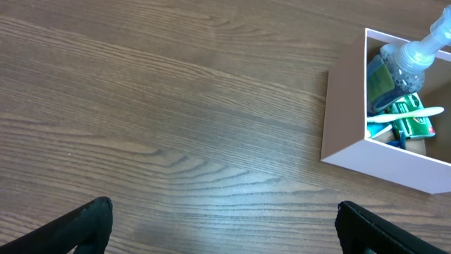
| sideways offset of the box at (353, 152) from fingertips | 165 millimeters right |
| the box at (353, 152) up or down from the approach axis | down |
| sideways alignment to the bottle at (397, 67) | 232 millimeters right |
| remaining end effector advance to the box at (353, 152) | 181 millimeters |
